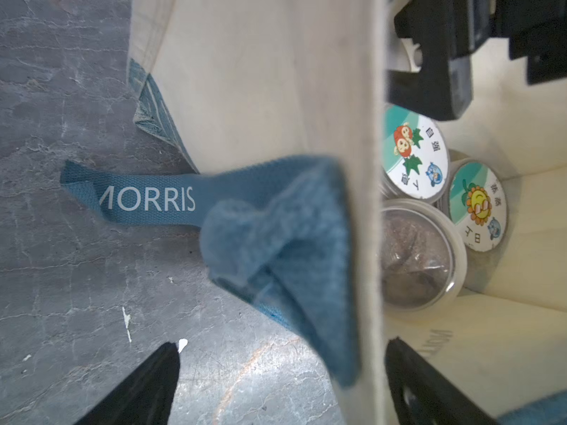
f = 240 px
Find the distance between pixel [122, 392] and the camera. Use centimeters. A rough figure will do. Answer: 7 cm
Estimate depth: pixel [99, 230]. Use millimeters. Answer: 183 mm
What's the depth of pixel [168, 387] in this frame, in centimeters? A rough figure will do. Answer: 9 cm
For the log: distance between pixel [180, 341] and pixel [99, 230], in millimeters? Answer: 105 mm
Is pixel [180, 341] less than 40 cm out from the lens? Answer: yes
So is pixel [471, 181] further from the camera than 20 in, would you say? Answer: no
